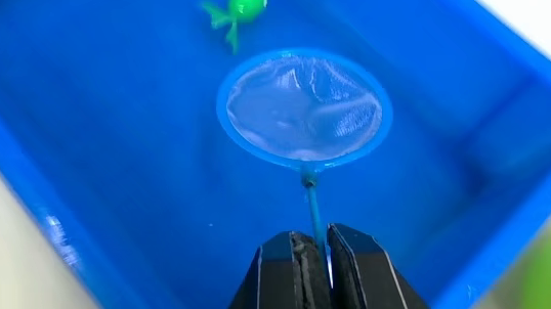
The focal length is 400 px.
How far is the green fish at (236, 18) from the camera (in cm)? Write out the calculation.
Real span: about 3.1 cm
Opposite edges: (218, 28), (266, 3)
Apparent span = sqrt((266 - 218)^2 + (28 - 3)^2) = 54 px
Distance = focal length * real span / apparent span = 400 * 3.1 / 54 = 23.0 cm
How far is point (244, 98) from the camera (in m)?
0.180
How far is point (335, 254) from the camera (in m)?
0.080
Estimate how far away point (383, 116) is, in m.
0.173
